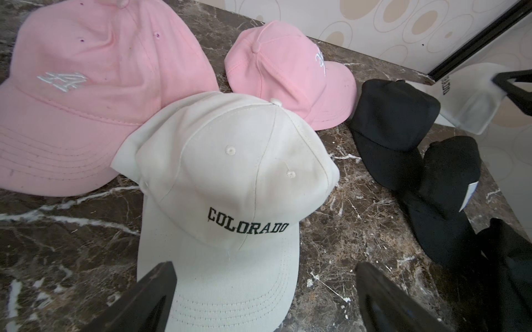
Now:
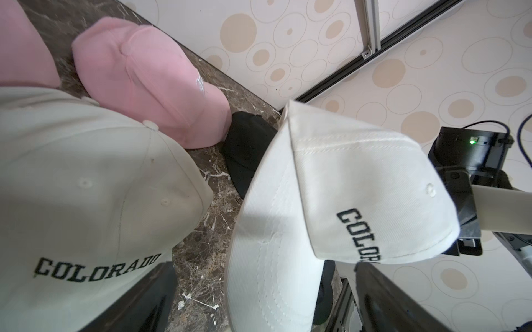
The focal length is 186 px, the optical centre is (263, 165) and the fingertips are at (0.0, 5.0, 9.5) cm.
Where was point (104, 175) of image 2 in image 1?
[243, 144]
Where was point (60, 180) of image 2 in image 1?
[216, 149]
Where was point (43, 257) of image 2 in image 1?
[211, 206]
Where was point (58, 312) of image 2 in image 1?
[220, 251]
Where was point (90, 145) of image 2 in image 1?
[233, 121]
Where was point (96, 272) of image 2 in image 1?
[240, 225]
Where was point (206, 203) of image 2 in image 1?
[331, 179]
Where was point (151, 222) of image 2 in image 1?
[279, 191]
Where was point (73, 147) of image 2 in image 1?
[222, 124]
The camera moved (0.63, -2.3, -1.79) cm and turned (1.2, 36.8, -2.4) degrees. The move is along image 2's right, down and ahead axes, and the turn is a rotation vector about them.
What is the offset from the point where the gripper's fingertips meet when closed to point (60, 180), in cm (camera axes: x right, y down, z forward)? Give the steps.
In image 1: (216, 149)
Lens distortion: small
Corrected for the turn = (216, 149) rotated by (-1.2, -36.8, 2.4) degrees = (35, 139)
Disparity in y = 139 − 180 = -41 px
Pixels from centre = 139 − 165 = -26 px
Depth = (focal length × move down − pixels from centre × move ahead) ÷ disparity = (186 × (-2.3) − (-26) × (-1.79)) ÷ (-41) = (-427.8 − 46.54) ÷ (-41) = -474.34 ÷ (-41) = 11.6 cm
Right of the camera = (x − centre x) × depth ÷ focal length = (60 − 263) × 11.6 ÷ 186 = -12.7 cm
Down from the camera = (y − centre y) × depth ÷ focal length = (180 − 165) × 11.6 ÷ 186 = 0.9 cm
From the fingertips = (right, down, depth) − fingertips = (-12.7, 0.9, 11.6) − (0.0, 5.0, 9.5) = (-12.7, -4.1, 2.1) cm
Between the fingers? no
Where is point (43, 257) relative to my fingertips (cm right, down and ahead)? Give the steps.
In image 1: (211, 206)
Lens distortion: small, but non-square pixels can throw off triangulation
Depth by eye ≈ 11.8 cm
Right of the camera ≈ -14.0 cm
Down from the camera ≈ 5.5 cm
From the fingertips = (right, down, depth) − fingertips = (-14.0, 5.5, 11.8) − (0.0, 5.0, 9.5) = (-14.0, 0.5, 2.3) cm
Between the fingers? no
